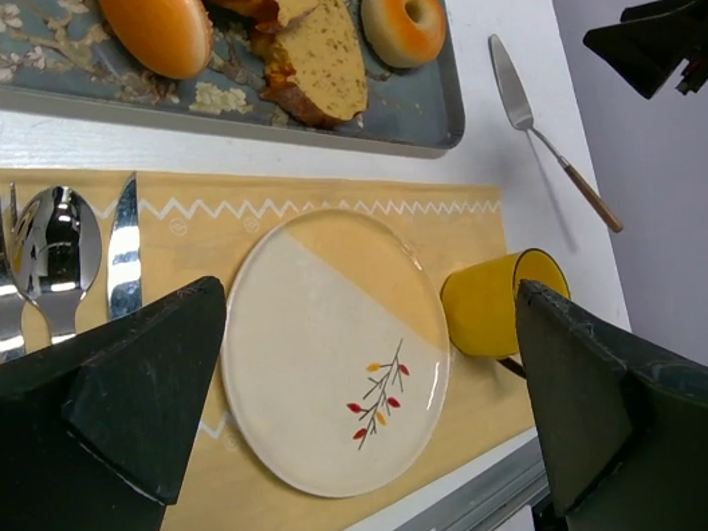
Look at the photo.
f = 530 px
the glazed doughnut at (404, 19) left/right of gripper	Right
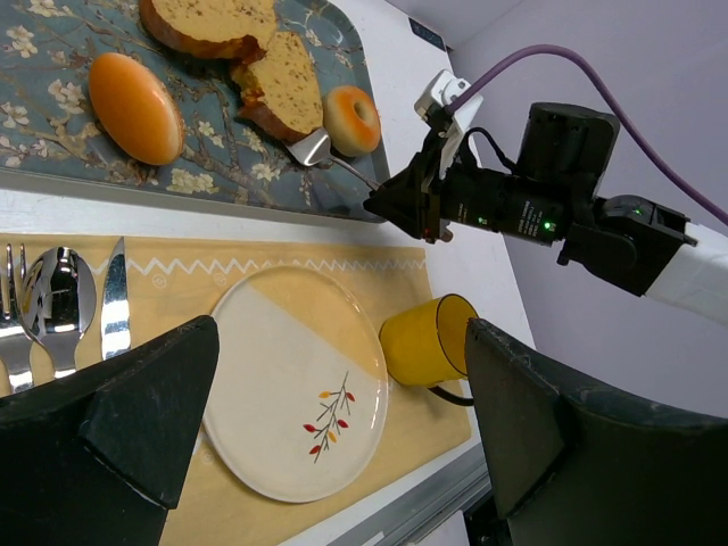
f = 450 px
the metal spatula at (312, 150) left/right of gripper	Left
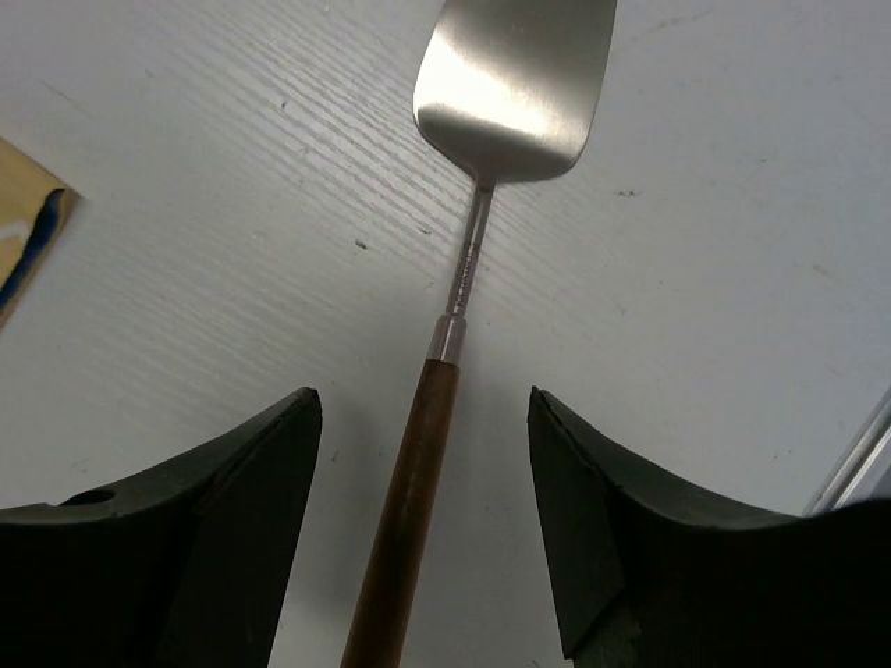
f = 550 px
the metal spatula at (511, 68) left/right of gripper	Right
